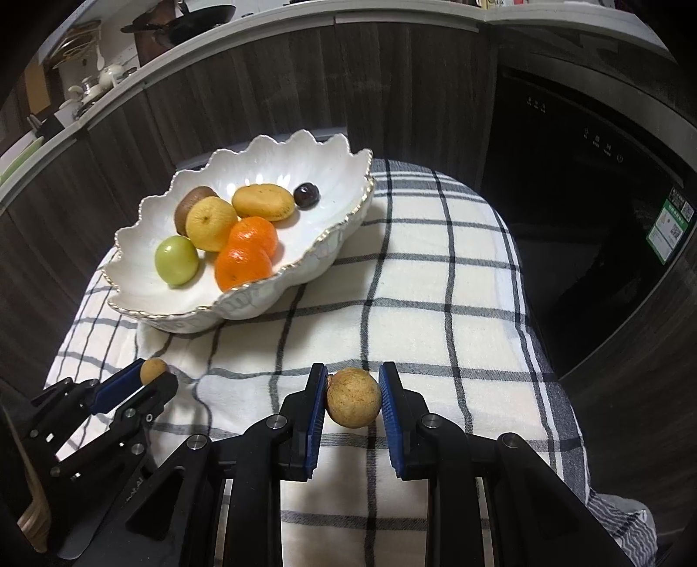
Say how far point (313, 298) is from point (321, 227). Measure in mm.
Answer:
Around 81 mm
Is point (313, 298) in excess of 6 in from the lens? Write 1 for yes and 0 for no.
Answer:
1
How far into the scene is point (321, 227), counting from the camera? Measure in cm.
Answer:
Around 25.6 cm
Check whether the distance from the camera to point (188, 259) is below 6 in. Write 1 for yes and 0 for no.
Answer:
0
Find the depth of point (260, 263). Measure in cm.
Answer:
Around 18.8 cm
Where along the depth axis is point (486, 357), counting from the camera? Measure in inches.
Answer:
Around 6.7 in
